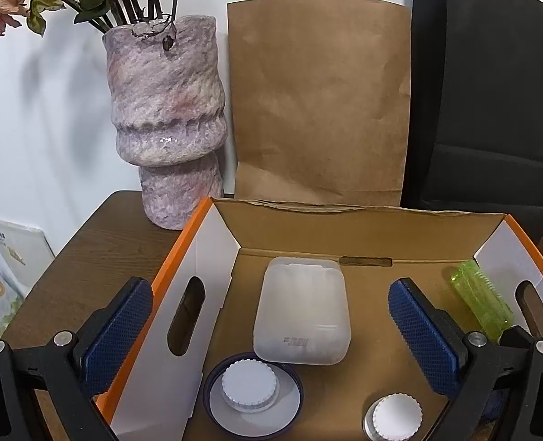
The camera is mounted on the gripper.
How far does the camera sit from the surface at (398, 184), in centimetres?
Somewhere near 29.9 cm.
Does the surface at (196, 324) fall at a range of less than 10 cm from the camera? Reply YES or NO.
NO
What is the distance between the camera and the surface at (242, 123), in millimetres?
It's roughly 305 mm from the lens.
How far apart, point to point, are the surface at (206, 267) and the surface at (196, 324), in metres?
They're about 0.049 m apart.
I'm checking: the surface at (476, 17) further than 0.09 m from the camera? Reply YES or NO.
YES
